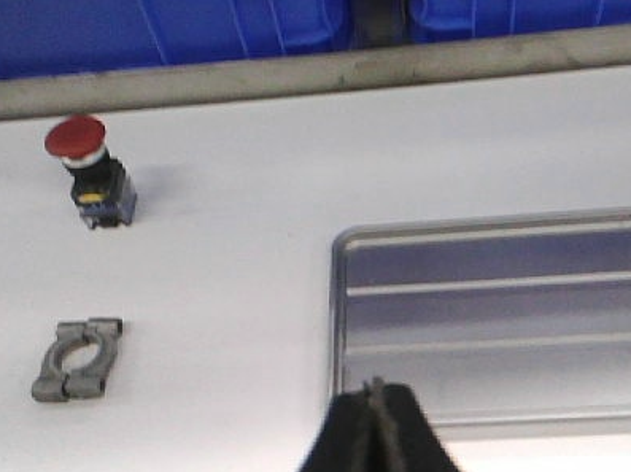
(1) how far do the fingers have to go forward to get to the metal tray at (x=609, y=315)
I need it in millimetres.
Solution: 307 mm
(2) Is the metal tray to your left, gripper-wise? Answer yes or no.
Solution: no
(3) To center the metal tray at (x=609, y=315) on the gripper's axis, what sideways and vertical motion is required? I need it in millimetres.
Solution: right by 138 mm, then down by 130 mm
